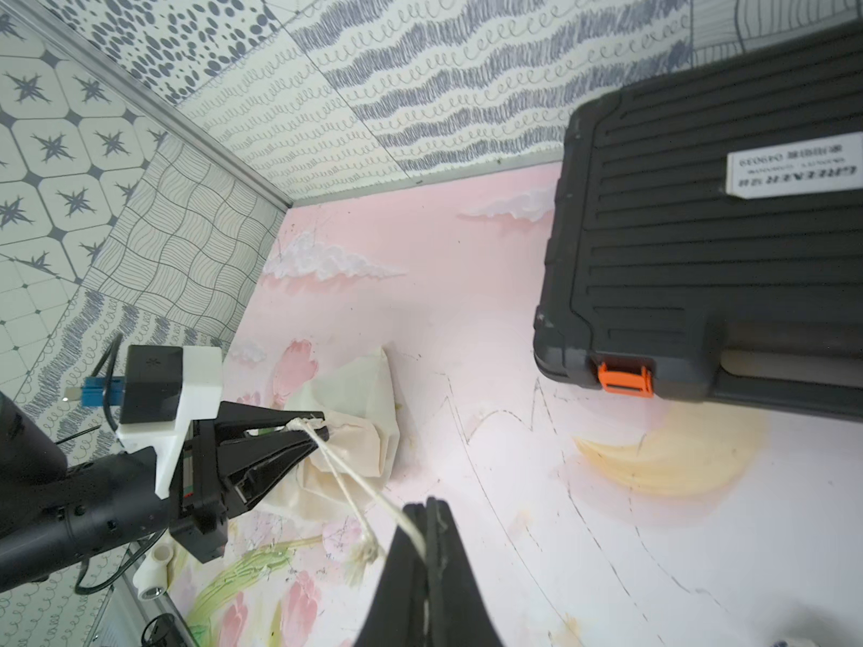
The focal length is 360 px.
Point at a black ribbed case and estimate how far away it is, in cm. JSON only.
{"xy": [748, 252], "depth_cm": 25.0}
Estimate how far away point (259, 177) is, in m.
0.83
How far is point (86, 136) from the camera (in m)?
0.62
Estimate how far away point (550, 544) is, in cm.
32.1
